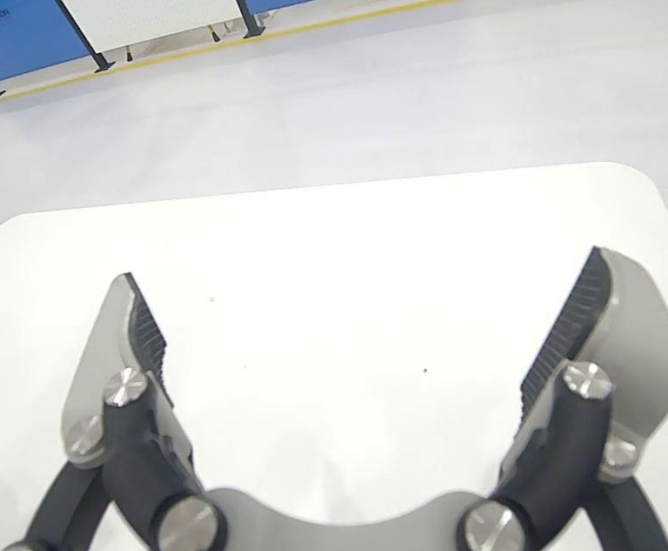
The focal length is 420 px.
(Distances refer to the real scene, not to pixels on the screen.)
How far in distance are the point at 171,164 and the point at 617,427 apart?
236.9 centimetres

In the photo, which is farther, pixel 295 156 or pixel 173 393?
pixel 295 156

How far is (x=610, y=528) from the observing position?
0.076 m

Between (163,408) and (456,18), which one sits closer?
(163,408)

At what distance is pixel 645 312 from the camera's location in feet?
0.248

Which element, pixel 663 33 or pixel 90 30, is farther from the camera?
pixel 90 30

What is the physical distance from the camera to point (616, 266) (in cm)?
8.2

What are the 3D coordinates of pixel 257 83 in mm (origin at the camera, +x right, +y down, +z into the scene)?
(-460, -1226, 2591)

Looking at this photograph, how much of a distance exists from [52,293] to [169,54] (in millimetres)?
3726

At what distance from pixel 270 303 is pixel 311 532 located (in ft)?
1.326

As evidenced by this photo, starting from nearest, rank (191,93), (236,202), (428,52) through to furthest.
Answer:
1. (236,202)
2. (428,52)
3. (191,93)

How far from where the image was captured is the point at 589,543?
0.865 feet

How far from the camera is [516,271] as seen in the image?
0.405m

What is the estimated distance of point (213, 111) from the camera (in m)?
2.476

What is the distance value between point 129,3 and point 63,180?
1834 millimetres

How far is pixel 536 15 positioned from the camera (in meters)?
2.175

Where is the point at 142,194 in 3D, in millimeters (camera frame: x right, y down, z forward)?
(-947, -404, 2065)

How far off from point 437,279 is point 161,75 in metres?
3.500

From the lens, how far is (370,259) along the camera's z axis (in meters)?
0.461

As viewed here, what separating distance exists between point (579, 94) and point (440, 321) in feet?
5.745

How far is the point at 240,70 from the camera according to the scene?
2.801 m

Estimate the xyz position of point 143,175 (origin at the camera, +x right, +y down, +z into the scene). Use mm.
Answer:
(-1003, -533, 2189)

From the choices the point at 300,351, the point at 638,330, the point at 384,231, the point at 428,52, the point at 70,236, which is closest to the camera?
the point at 638,330
